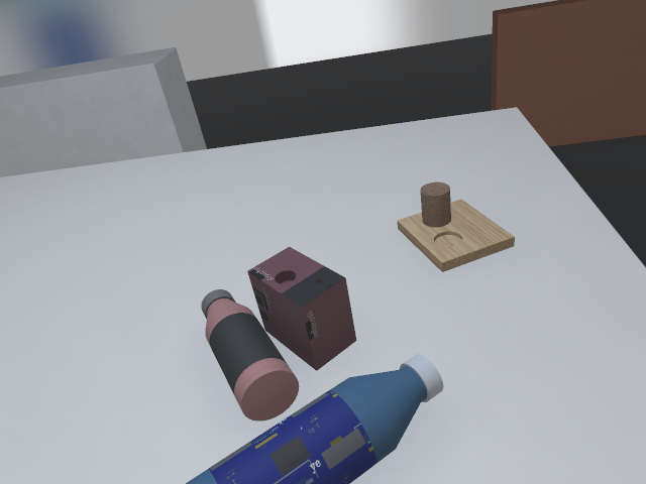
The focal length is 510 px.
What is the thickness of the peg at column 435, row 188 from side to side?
30 millimeters.
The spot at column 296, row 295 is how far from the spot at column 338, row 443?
121 millimeters.
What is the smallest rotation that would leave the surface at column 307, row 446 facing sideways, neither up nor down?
66°.
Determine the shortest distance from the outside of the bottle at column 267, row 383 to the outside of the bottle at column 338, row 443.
33 millimeters.
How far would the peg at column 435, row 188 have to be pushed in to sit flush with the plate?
38 millimeters.
